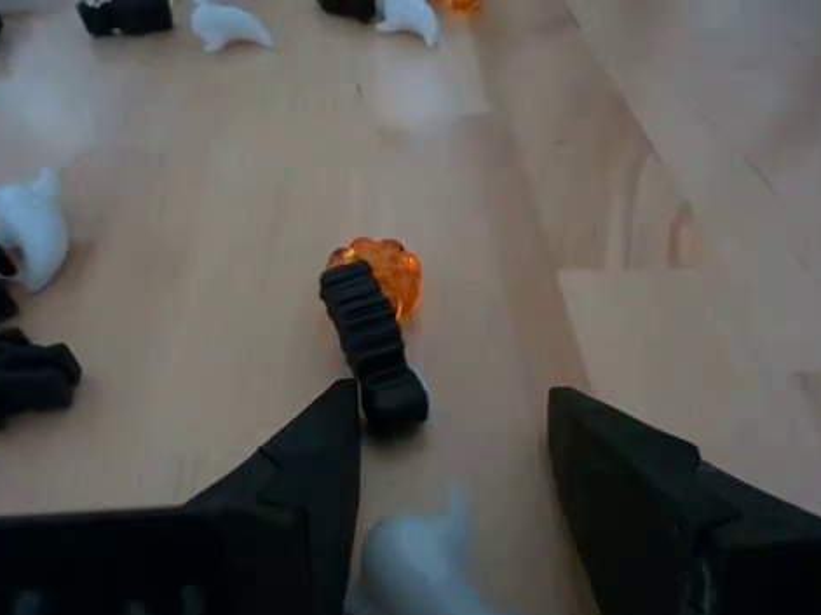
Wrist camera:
### Compute the distance along the gripper's forward axis from the finger tips to the tiny orange pumpkin trinket located at (394, 263). In metres, please. Tell me briefly.
The tiny orange pumpkin trinket located at (394, 263): 0.019 m.

### Give me the side offset to the tiny orange pumpkin trinket located at (394, 263), measured from the fingertips. In metres, please. Tell me briefly.
About 0.017 m to the left.

### How much up-down offset separates the tiny orange pumpkin trinket located at (394, 263) from the TCP's approach line in the tool frame in metres? Tell me briefly.
0.026 m up in the tool frame.

